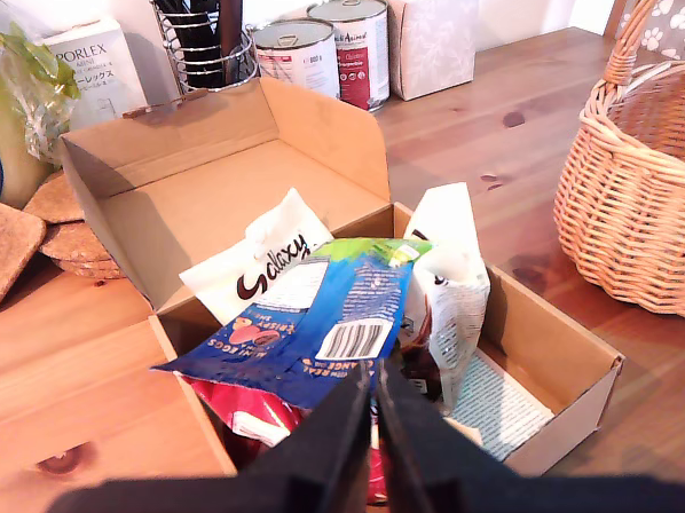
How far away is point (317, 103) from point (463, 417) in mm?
288

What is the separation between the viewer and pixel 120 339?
0.407m

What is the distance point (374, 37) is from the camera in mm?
639

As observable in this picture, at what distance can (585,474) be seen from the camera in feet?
0.962

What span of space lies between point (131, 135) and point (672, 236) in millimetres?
452

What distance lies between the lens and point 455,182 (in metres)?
0.540

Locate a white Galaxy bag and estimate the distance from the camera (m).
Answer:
(261, 270), 0.351 m

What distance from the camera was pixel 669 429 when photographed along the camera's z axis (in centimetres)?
30.8

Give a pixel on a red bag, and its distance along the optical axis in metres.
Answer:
(250,412), 0.224 metres

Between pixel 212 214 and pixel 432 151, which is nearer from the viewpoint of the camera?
pixel 212 214

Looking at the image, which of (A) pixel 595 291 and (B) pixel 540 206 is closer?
(A) pixel 595 291

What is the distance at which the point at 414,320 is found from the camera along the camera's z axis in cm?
29.4

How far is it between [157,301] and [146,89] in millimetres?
401

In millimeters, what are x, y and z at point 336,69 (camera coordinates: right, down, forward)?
(-7, -221, 615)

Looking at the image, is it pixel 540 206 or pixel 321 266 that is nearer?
pixel 321 266

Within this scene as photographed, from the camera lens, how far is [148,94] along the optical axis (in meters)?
0.653

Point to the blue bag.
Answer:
[314,328]

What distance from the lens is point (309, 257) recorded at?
329mm

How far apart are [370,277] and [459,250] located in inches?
2.39

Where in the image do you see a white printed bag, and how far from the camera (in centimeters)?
(450,285), 29.4 centimeters

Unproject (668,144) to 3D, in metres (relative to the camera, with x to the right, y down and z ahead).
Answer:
(0.295, -0.101, 0.466)
